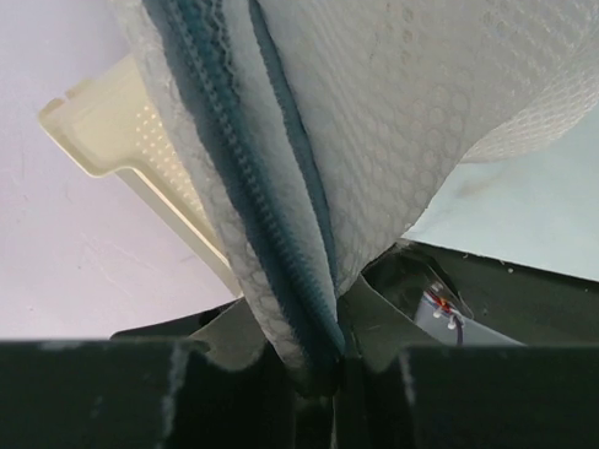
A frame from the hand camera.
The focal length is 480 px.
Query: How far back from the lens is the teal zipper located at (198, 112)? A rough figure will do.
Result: 69 millimetres.
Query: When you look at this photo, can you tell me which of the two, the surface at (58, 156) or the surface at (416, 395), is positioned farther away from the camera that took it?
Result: The surface at (58, 156).
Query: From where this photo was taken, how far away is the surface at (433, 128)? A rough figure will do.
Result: 109 millimetres.
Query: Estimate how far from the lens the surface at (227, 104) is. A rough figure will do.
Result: 73 millimetres.
